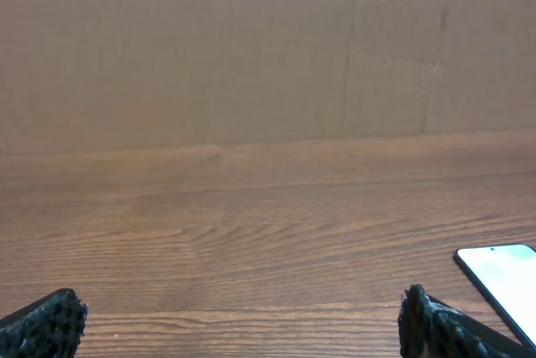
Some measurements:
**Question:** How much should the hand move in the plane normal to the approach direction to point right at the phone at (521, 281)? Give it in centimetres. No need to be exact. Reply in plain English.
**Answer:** Shift 24cm right and 13cm down.

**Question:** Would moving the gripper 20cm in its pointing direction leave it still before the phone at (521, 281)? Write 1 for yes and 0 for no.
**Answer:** 0

